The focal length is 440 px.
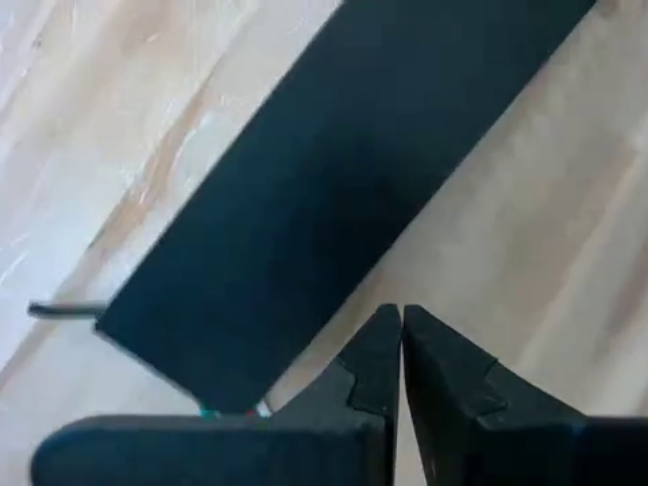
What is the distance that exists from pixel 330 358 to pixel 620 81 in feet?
0.589

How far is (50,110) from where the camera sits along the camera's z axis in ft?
0.580

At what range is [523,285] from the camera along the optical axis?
18.5 cm

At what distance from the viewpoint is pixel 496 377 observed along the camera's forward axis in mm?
65

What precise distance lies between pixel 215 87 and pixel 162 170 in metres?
0.040

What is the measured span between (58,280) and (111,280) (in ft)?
0.064

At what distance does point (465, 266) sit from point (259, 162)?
9.5cm

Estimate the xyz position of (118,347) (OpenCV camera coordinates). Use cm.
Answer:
(-8.0, 4.1, 17.6)

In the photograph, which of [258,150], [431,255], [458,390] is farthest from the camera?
[431,255]

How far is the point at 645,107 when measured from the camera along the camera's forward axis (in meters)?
0.189

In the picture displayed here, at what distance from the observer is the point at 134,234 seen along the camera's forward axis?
0.177m

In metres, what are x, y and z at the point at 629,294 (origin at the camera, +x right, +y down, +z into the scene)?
(0.139, 0.024, 0.187)

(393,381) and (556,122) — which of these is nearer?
(393,381)

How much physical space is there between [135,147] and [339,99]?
0.272 ft

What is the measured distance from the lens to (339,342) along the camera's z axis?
0.180 m

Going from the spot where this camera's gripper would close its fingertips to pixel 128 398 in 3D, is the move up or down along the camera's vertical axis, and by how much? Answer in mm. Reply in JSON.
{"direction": "down", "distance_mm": 41}

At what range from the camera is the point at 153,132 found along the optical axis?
178 mm

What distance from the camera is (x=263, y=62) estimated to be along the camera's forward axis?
0.592 ft

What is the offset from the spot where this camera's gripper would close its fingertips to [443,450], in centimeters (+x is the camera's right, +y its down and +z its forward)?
(0.1, 1.3, -4.0)

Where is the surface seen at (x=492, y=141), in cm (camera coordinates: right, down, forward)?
(7.3, -4.4, 18.5)

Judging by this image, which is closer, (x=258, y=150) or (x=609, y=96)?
(x=258, y=150)

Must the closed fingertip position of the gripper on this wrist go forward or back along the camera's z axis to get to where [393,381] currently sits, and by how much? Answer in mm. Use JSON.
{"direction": "back", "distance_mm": 42}

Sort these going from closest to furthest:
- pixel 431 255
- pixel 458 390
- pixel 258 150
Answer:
pixel 458 390
pixel 258 150
pixel 431 255

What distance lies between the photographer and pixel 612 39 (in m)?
0.189

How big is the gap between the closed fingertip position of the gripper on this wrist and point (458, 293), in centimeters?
8.4

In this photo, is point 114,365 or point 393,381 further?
point 114,365
